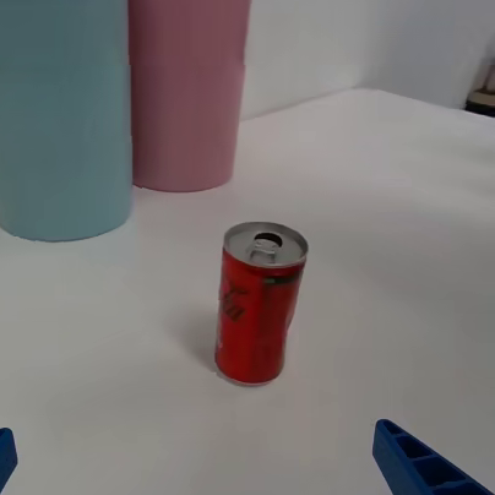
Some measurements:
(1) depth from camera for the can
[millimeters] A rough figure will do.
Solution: about 292mm
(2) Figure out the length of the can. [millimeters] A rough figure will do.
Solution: about 112mm
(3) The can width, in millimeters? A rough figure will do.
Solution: about 48mm
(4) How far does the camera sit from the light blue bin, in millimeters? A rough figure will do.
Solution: about 403mm
